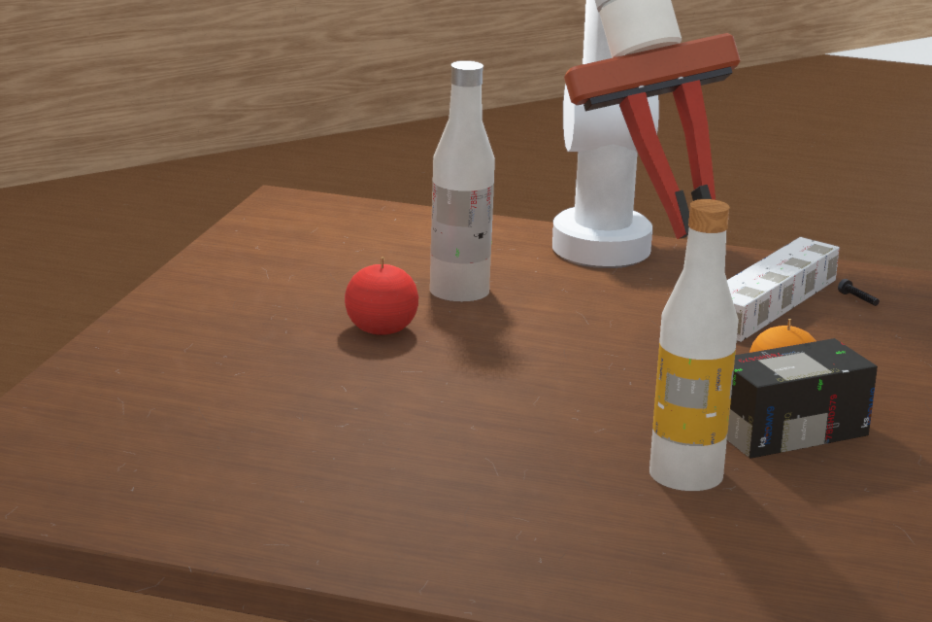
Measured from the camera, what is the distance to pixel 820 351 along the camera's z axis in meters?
1.607

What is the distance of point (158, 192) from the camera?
4.733m

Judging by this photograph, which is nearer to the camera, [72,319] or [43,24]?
[72,319]

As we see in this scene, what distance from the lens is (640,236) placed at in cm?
195.1

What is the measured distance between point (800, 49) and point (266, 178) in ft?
6.931

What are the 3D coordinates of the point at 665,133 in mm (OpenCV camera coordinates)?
(566, -502, 5338)

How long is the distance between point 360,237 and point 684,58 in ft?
1.927

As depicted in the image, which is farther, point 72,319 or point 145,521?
point 72,319

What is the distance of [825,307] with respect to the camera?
6.144ft

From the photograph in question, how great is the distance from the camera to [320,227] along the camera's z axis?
6.676ft

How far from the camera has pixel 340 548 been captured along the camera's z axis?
1.404 metres

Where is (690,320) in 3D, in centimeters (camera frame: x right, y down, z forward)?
(17.4, 0.7, 145.4)

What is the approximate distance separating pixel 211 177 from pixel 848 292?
3154 mm

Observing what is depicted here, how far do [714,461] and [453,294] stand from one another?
0.431 metres

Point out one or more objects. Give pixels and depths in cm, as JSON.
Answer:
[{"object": "box", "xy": [800, 397], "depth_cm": 156.0}]

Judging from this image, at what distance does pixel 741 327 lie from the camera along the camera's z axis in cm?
178.0

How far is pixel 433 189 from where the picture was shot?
1.833 meters

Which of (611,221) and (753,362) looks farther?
(611,221)
